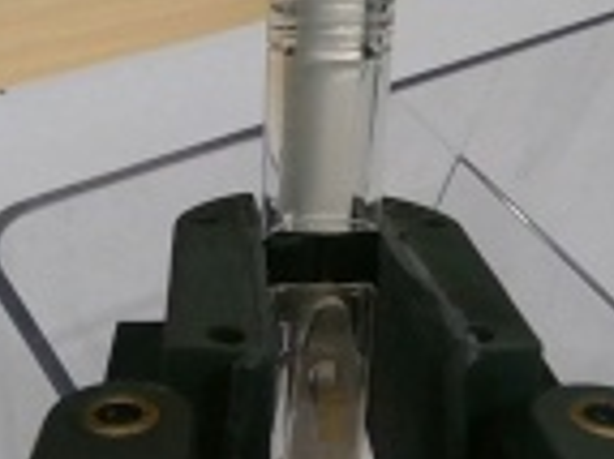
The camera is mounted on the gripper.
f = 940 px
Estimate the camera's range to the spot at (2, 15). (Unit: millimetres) 320 millimetres
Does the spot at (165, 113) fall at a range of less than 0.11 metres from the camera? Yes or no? no
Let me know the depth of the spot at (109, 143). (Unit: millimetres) 258 millimetres
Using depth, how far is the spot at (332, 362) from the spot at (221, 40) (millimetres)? 211 millimetres
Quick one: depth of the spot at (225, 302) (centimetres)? 9 centimetres
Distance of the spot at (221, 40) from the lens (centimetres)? 30 centimetres
